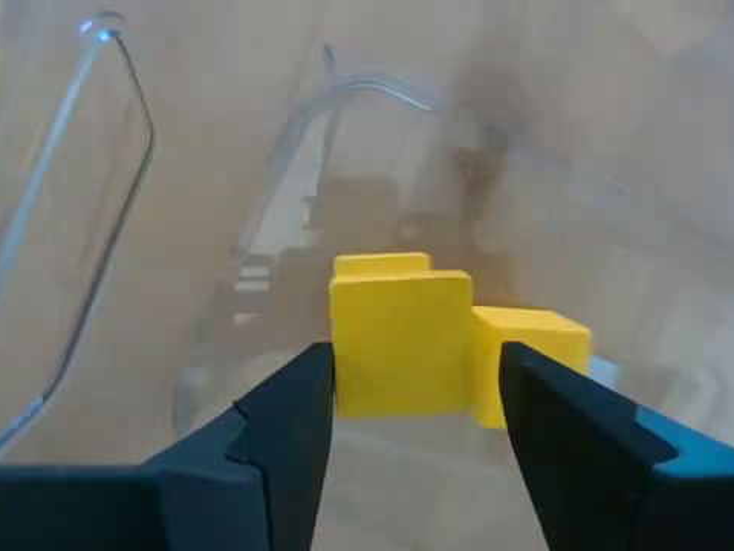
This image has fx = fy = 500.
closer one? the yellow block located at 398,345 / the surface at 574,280 yellow block located at 398,345
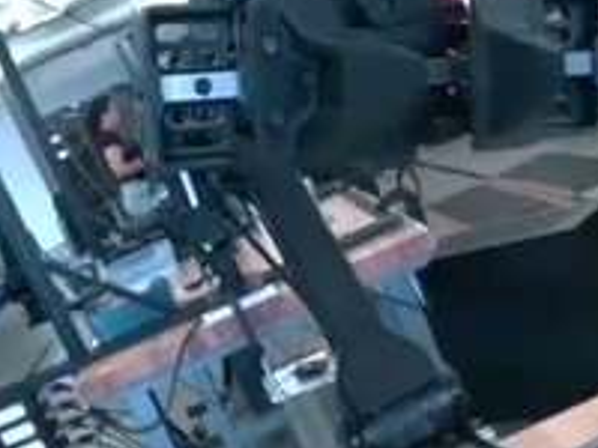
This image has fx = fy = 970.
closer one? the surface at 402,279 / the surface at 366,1 surface at 366,1
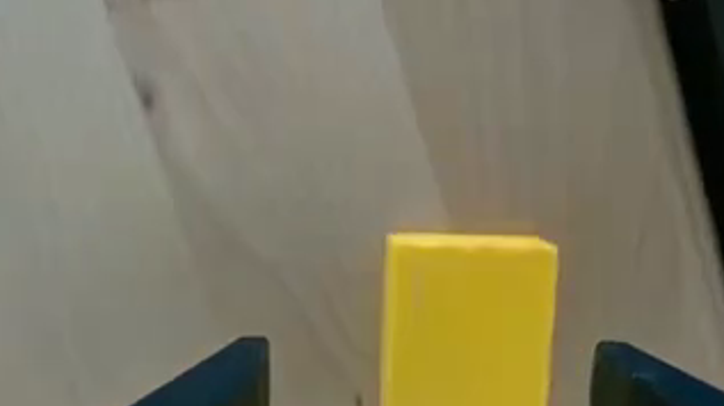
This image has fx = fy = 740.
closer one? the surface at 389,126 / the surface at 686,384 surface at 686,384
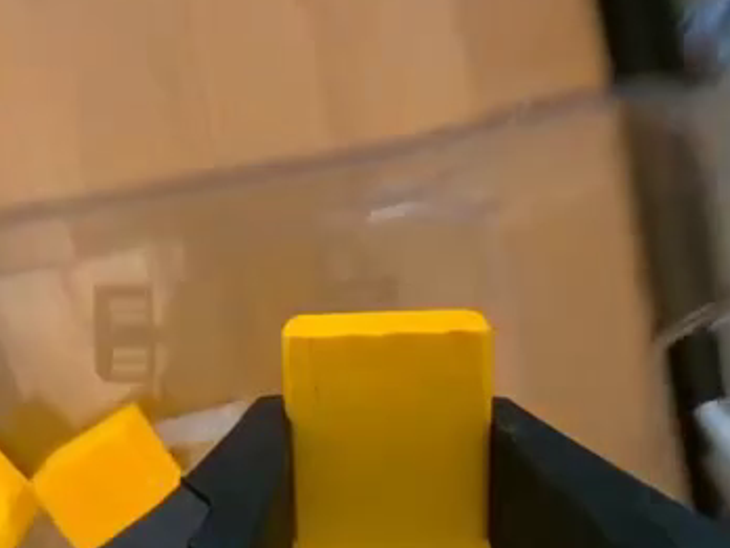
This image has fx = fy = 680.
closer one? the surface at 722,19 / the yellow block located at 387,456 yellow block located at 387,456
